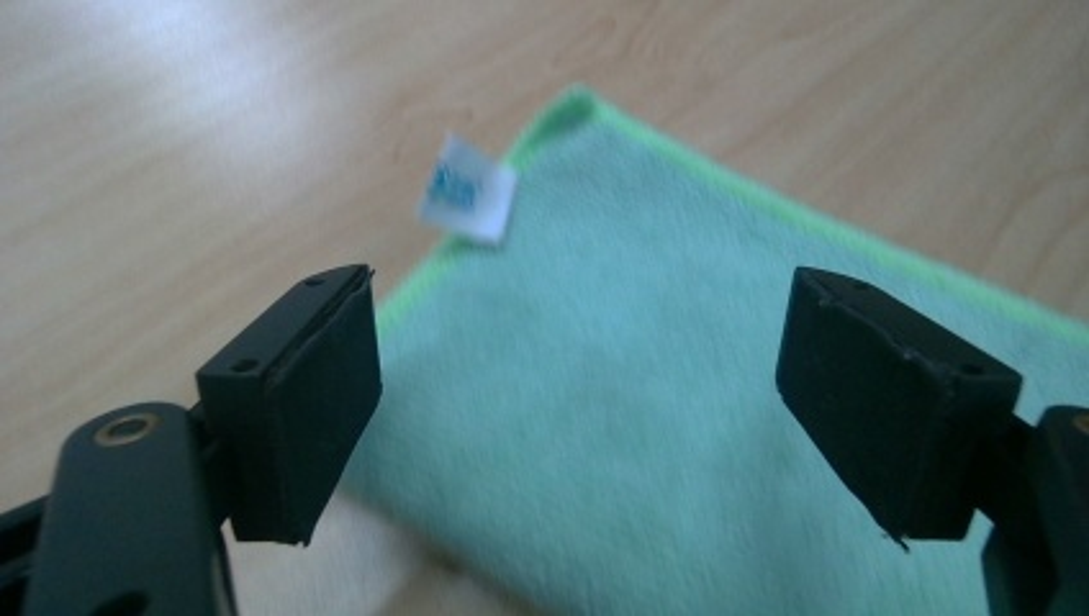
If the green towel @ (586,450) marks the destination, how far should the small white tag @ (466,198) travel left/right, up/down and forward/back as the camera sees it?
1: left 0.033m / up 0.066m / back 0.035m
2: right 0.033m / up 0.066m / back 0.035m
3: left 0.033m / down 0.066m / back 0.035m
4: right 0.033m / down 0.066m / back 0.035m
4
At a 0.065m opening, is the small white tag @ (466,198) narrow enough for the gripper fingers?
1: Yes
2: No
1
